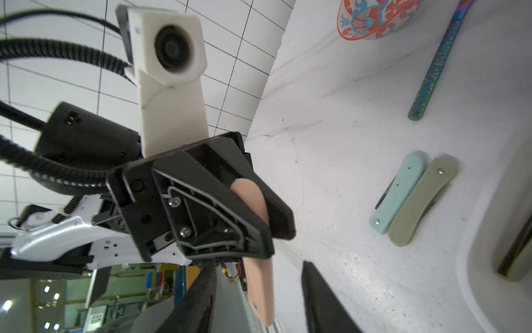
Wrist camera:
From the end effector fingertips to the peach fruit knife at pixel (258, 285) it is 1.7 centimetres.
